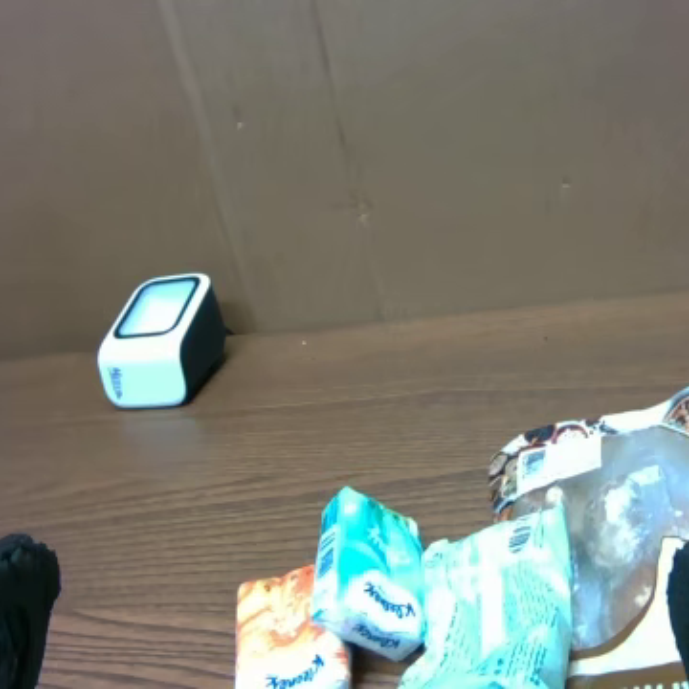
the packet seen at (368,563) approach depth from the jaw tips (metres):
0.153
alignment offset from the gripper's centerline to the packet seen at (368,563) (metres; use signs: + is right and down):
-0.003, 0.147
